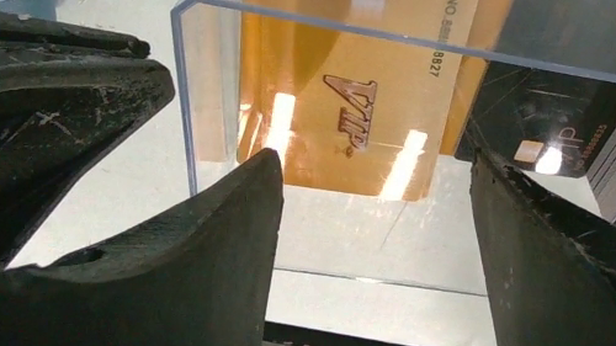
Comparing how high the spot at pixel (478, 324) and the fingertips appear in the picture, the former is lower.
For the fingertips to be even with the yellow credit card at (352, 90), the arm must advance 19mm.
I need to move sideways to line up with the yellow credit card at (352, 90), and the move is 7mm to the left.
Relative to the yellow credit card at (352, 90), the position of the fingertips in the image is lower.
